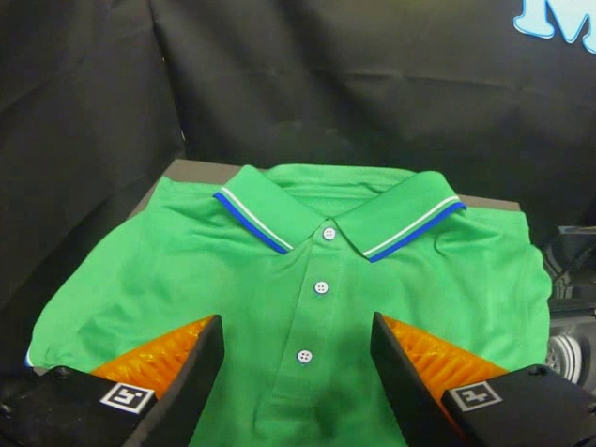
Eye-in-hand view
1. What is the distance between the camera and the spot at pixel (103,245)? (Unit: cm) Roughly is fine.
25 centimeters.
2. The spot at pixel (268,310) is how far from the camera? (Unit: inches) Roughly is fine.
8 inches.
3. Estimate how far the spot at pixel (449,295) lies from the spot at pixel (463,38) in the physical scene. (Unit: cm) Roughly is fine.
68 centimeters.
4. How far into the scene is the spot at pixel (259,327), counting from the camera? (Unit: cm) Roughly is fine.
19 centimeters.
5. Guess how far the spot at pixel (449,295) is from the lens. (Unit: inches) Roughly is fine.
7 inches.
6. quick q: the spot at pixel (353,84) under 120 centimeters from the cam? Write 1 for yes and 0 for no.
1
